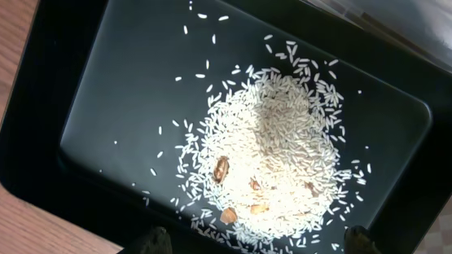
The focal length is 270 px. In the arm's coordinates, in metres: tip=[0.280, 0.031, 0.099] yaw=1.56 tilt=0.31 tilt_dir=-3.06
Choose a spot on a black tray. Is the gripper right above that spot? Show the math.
Black tray: pixel (115, 97)
Going straight down, the gripper lands at: (258, 172)
Error right in the image ≈ -0.109 m
Error up in the image ≈ 0.056 m
Image right, in the arm's axes = (cos(yaw), sin(yaw)) = (cos(1.56), sin(1.56)) = (0.011, 1.000)
Image up, in the arm's axes = (-sin(yaw), cos(yaw)) = (-1.000, 0.011)
Move = error right * image right + error up * image up = -0.109 * (0.011, 1.000) + 0.056 * (-1.000, 0.011) = (-0.057, -0.108) m
Goal = tip + move = (0.280, 0.031) + (-0.057, -0.108) = (0.223, -0.077) m
Distance to move = sqrt((-0.057)^2 + (-0.108)^2) = 0.122 m
Lined up (within 0.02 m)? 0.122 >= 0.02, so no
